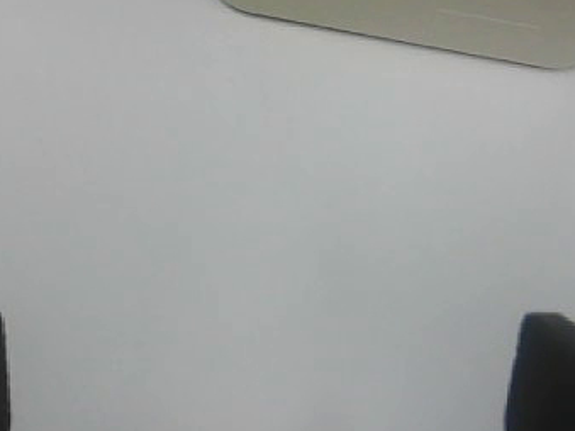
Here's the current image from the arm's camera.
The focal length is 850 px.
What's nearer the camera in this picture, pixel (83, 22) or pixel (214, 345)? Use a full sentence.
Pixel (83, 22) and pixel (214, 345) differ in depth, and the closer of them is pixel (214, 345).
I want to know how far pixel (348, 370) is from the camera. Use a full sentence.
In this image, the depth of pixel (348, 370) is roughly 0.376 metres.
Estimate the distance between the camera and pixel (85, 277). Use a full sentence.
The camera's distance to pixel (85, 277) comes out to 0.386 metres.
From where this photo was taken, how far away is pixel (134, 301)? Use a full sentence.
In this image, the depth of pixel (134, 301) is roughly 0.382 metres.
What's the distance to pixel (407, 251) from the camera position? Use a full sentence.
The camera sees pixel (407, 251) at a depth of 0.411 metres.
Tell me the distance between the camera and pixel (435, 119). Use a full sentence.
The camera's distance to pixel (435, 119) comes out to 0.456 metres.
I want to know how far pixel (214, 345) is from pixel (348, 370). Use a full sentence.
The estimated distance from pixel (348, 370) to pixel (214, 345) is 0.059 metres.
